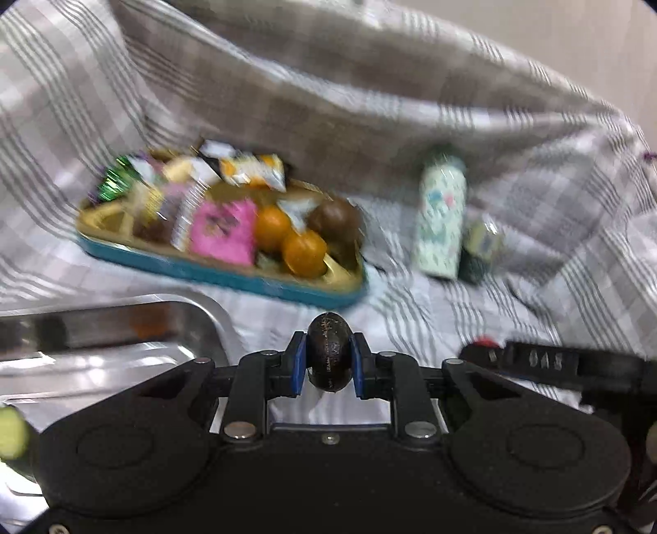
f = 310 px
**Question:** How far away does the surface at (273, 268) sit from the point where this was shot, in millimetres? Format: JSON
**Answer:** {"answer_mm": 260}

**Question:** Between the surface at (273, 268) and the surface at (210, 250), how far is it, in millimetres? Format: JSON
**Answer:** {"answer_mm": 58}

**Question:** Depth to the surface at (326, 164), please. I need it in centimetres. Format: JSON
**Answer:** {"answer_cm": 42.8}

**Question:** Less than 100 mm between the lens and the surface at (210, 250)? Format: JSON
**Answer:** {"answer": false}

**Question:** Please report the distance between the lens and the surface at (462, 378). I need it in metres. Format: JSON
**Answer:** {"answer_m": 0.082}

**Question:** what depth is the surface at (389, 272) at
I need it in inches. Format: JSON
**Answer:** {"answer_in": 13.9}

